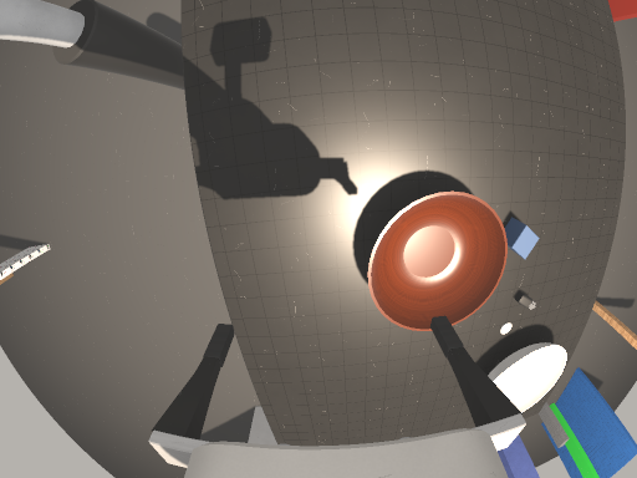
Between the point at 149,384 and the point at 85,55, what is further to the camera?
the point at 149,384

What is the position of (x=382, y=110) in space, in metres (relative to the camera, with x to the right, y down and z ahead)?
(0.061, -0.123, 0.245)

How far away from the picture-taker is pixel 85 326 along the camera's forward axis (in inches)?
55.60

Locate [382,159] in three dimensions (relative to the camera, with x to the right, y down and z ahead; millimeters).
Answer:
(62, -77, 263)

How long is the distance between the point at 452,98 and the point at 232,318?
13.86 inches

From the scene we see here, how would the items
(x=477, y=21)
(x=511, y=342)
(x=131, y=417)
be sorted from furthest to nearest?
(x=131, y=417) > (x=511, y=342) > (x=477, y=21)

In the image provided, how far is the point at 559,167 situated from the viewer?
0.836 feet

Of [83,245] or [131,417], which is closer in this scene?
[83,245]

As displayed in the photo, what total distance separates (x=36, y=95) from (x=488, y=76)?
2.01 m

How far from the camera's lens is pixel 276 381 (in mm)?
371

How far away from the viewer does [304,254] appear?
0.980 feet

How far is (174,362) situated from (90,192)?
3.596 feet

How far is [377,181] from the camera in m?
0.27

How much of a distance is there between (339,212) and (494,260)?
17.8 centimetres

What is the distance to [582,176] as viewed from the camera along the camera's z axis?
0.840 feet

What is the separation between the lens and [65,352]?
5.086 feet

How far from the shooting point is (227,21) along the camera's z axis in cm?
21.2
